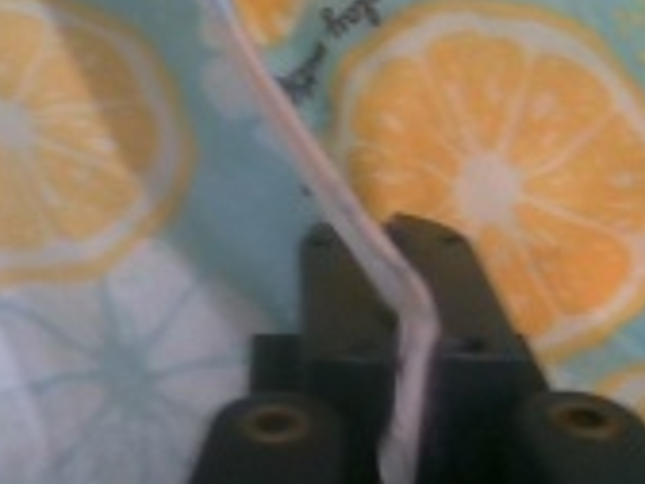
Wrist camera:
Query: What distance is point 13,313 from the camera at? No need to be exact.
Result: 9 cm.
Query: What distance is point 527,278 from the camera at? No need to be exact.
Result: 9 cm.
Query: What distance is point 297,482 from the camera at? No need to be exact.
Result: 6 cm.
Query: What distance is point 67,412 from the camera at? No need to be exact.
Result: 9 cm.
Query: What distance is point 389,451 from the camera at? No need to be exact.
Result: 8 cm.
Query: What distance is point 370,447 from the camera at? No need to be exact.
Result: 8 cm.
